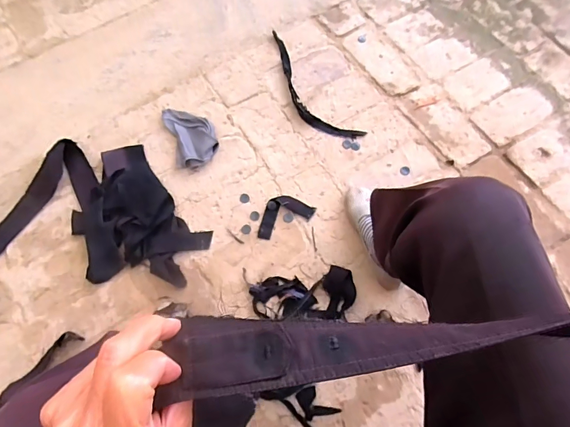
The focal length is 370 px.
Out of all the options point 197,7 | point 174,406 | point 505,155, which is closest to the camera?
point 174,406

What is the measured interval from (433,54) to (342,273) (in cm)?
65.0

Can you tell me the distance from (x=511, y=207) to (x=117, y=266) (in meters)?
0.739

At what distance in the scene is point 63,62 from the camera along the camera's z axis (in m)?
1.024

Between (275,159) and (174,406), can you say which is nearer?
(174,406)

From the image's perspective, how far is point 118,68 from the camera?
1.014 m

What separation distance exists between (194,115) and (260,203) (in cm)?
29.7

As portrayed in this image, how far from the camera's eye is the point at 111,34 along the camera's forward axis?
1.065m

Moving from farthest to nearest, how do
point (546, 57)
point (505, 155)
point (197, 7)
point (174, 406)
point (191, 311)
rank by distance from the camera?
point (197, 7), point (546, 57), point (505, 155), point (191, 311), point (174, 406)

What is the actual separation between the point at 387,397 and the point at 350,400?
7.1 cm

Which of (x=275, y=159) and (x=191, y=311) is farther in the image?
(x=275, y=159)

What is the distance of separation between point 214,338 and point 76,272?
709 millimetres

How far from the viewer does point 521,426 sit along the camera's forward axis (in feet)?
1.005

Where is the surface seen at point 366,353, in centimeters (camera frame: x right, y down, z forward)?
(4.8, 8.2, 22.0)

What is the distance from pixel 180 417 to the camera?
0.695ft

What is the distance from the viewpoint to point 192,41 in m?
1.038

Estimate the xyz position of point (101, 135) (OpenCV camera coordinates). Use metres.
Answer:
(-0.459, -0.196, 0.934)

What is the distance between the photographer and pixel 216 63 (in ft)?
3.291

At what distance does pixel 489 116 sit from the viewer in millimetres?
911

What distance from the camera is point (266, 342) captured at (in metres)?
0.220

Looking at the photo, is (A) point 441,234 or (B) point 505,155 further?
(B) point 505,155

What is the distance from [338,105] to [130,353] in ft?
2.772

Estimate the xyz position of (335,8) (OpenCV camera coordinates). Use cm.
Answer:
(14.2, -57.9, 105.8)
